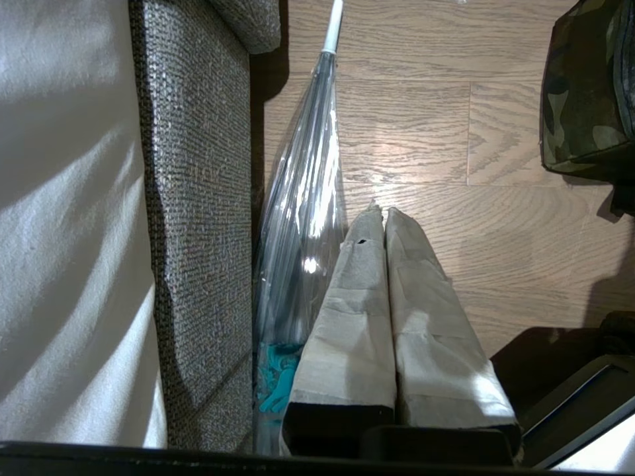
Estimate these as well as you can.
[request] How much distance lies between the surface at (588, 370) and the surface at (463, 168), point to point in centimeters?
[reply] Around 28.3 cm
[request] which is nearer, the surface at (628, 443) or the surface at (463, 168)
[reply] The surface at (628, 443)
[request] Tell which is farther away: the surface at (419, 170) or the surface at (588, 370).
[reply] The surface at (419, 170)
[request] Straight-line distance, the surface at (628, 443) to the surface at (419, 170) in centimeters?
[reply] Around 36.7 cm
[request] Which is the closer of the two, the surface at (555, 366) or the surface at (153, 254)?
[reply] The surface at (153, 254)
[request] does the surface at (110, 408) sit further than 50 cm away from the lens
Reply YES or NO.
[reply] NO
